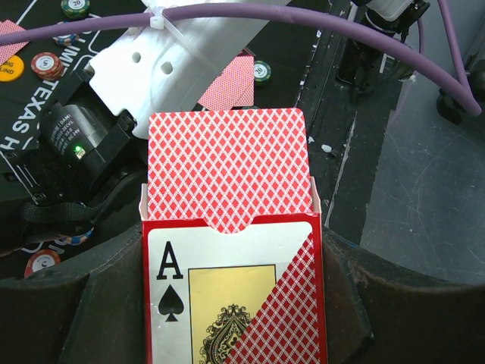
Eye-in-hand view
Before I do anything, I need to know how wide the top red-backed card at (224, 168) is. (in mm) A rough figure will do. Answer in JSON.
Answer: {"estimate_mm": 61}
Which is at less depth: the playing card at (258, 254) or the red chip at (46, 258)? Answer in JSON.
Answer: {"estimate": "playing card"}
I want the one farther from the camera, the yellow marker at (12, 68) or the top red-backed card at (224, 168). Answer in JSON.
Answer: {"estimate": "yellow marker"}
Measure the straight-line distance from the top red-backed card at (224, 168) to the red chip at (46, 258). (in mm) A rough figure will do. Answer in JSON.
Answer: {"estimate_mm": 364}
